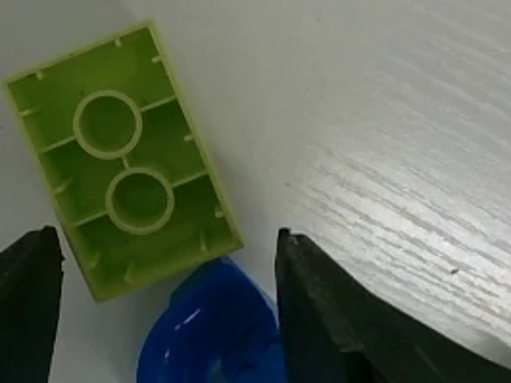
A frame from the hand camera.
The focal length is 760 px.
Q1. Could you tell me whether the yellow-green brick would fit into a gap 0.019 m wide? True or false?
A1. False

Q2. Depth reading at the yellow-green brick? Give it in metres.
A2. I'd say 0.147 m.

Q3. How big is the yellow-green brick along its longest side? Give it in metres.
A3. It comes to about 0.047 m.

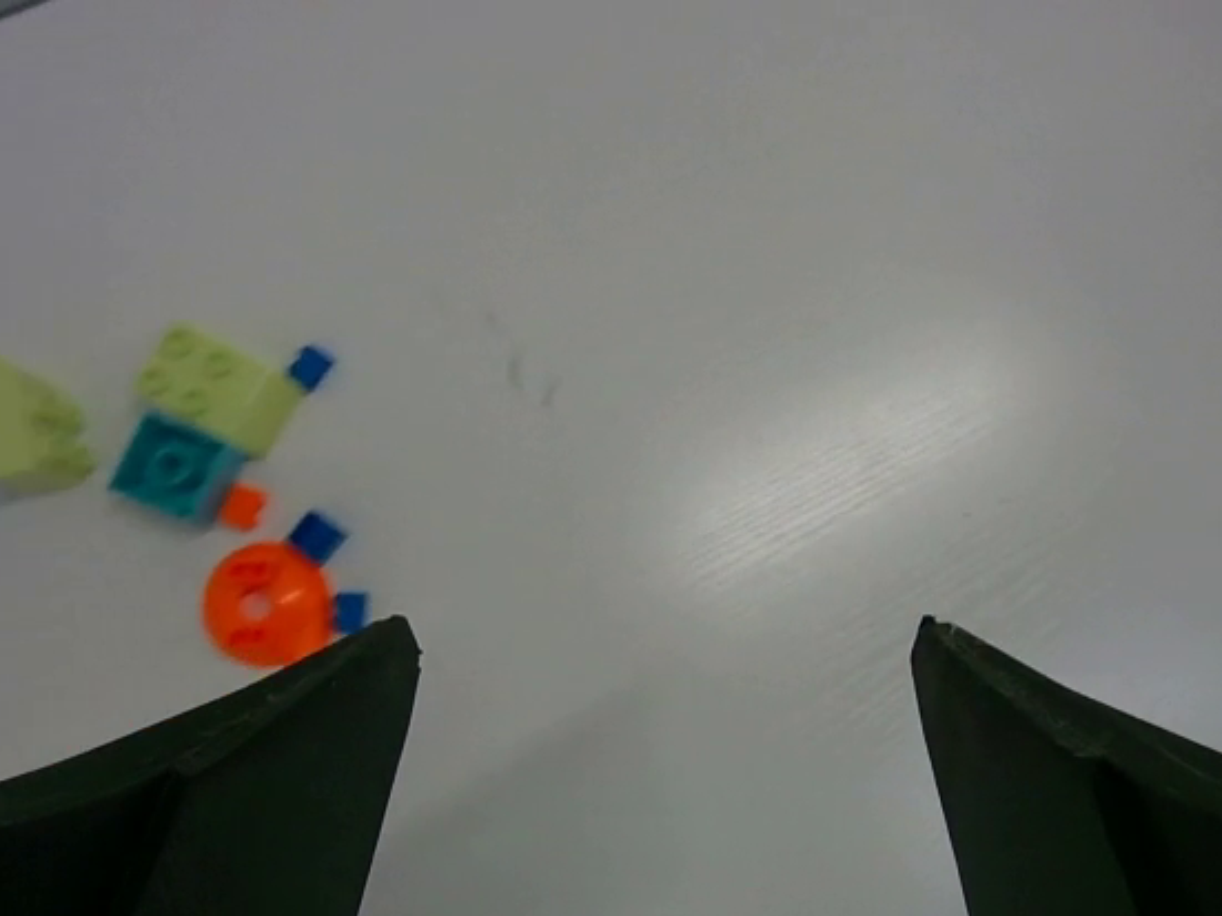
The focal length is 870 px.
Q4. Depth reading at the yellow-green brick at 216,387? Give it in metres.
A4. I'd say 0.315 m.

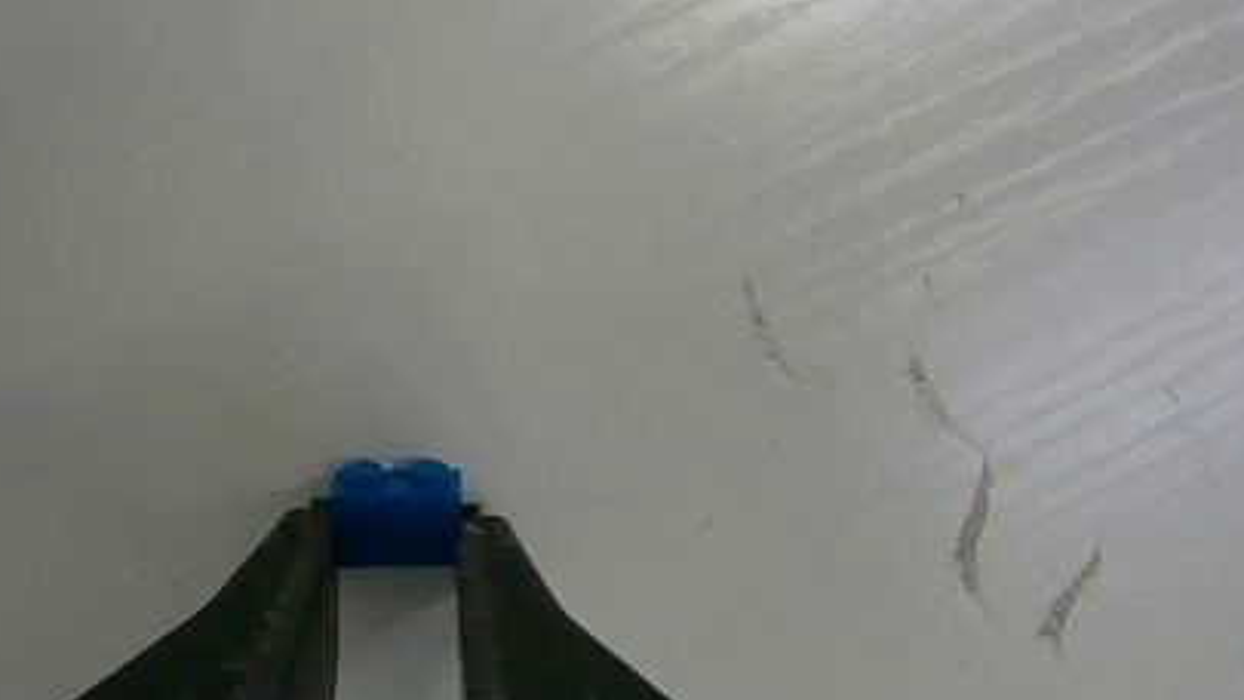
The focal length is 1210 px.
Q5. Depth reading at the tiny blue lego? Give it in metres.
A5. I'd say 0.144 m.

